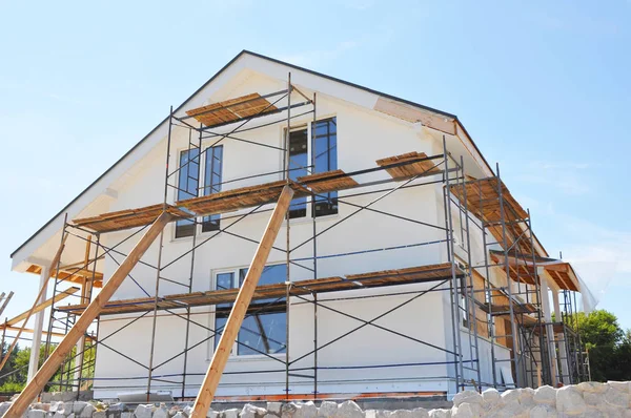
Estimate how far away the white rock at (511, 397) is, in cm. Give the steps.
Opposite edges: (500, 397), (520, 397)
Real size: about 22.8 cm
Apparent size = 520 - 500 = 20 px
Focal length: about 650 px
Distance from the camera = focal length * real size / apparent size = 650 * 22.8 / 20 = 741.0 cm
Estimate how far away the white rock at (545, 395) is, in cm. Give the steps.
Opposite edges: (533, 395), (556, 395)
Real size: about 26.0 cm
Apparent size = 556 - 533 = 23 px
Distance from the camera = focal length * real size / apparent size = 650 * 26.0 / 23 = 734.8 cm
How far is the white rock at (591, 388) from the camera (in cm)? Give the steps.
Opposite edges: (576, 386), (607, 387)
Real size: about 35.2 cm
Apparent size = sqrt((607 - 576)^2 + (387 - 386)^2) = 31 px
Distance from the camera = focal length * real size / apparent size = 650 * 35.2 / 31 = 738.1 cm
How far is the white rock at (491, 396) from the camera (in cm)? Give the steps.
Opposite edges: (491, 388), (491, 408)
Real size: about 23.4 cm
Apparent size = 408 - 388 = 20 px
Distance from the camera = focal length * real size / apparent size = 650 * 23.4 / 20 = 760.5 cm
